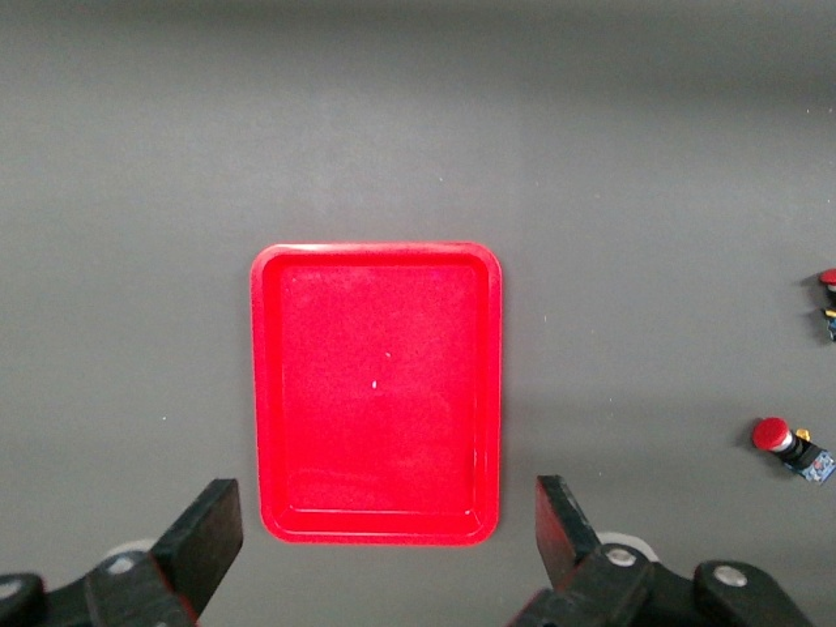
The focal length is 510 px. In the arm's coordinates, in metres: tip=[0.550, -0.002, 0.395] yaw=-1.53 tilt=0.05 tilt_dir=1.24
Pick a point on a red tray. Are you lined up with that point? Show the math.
Red tray: at (375, 336)
Spot straight below the gripper: (430, 350)
Offset right in the picture: about -0.060 m
Offset up in the picture: about 0.015 m
Picture right, in the arm's axes = (cos(yaw), sin(yaw)) = (cos(-1.53), sin(-1.53)) = (0.041, -0.999)
Picture up, in the arm's axes = (-sin(yaw), cos(yaw)) = (0.999, 0.041)
Move = offset right * picture right + offset up * picture up = -0.060 * (0.041, -0.999) + 0.015 * (0.999, 0.041) = (0.013, 0.061) m
Goal = tip + move = (0.550, -0.002) + (0.013, 0.061) = (0.563, 0.059) m
Distance to move = sqrt(0.013^2 + 0.061^2) = 0.062 m
Lined up (within 0.02 m)? 0.062 >= 0.02, so no
